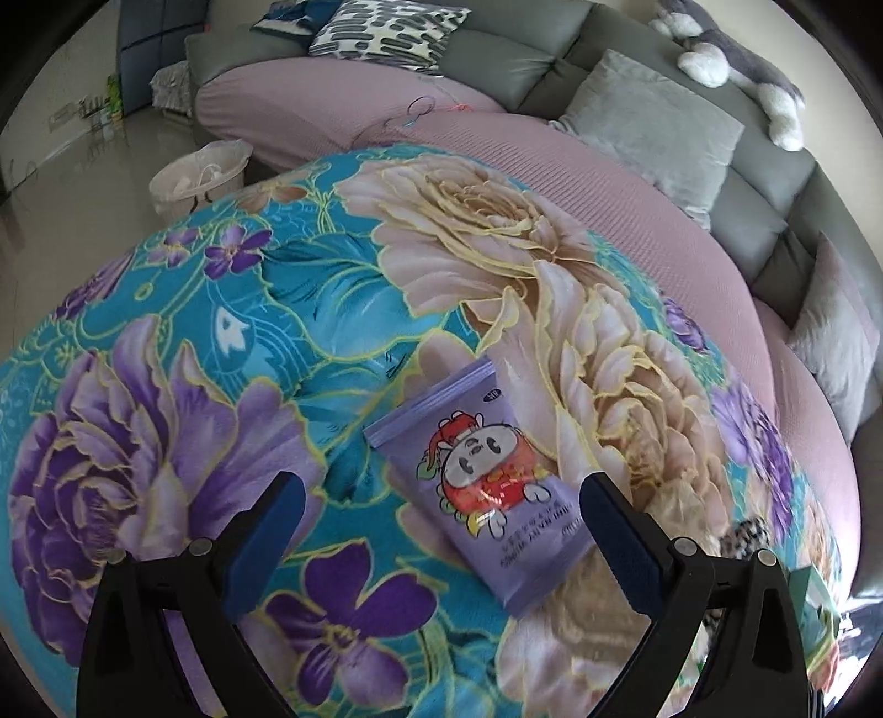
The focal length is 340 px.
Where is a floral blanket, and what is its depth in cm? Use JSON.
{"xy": [232, 343], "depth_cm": 14.3}
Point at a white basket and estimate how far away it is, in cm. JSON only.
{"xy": [193, 177], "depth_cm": 50.7}
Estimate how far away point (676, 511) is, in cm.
13.8
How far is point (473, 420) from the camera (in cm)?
13.9
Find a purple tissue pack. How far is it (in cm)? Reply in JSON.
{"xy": [486, 486], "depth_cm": 12.7}
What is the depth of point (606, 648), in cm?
11.5
